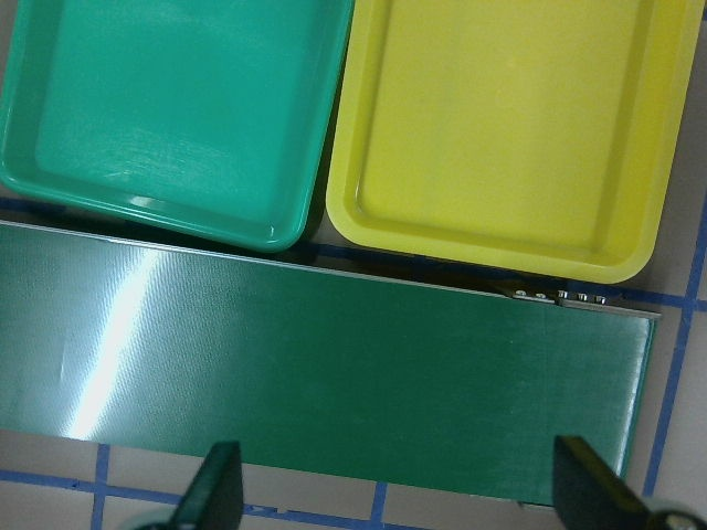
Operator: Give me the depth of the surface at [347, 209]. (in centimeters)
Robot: It's 40.6 centimeters away.
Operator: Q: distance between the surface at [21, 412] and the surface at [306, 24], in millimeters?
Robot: Approximately 368 millimeters.
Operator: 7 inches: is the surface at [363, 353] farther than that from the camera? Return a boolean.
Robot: true
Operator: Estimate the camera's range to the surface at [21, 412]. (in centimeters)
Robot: The surface at [21, 412] sits about 37.5 centimeters away.
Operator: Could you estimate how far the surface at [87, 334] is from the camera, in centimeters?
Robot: The depth is 37.1 centimeters.
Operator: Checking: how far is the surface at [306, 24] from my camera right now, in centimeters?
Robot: Depth: 41.6 centimeters.
